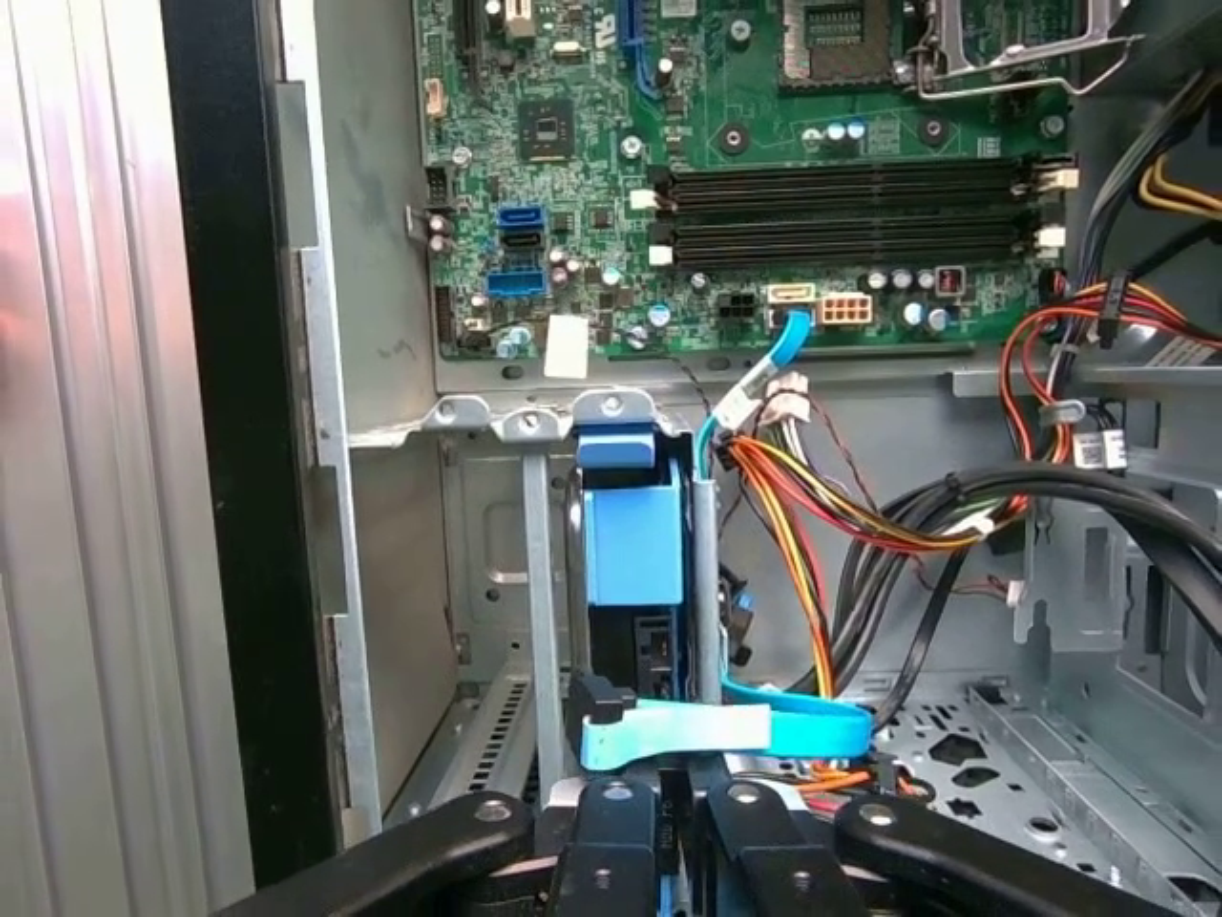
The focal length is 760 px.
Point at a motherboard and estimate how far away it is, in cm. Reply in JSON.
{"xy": [676, 172], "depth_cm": 29.2}
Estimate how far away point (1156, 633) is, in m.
0.305
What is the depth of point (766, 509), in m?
0.277
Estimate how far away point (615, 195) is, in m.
0.295
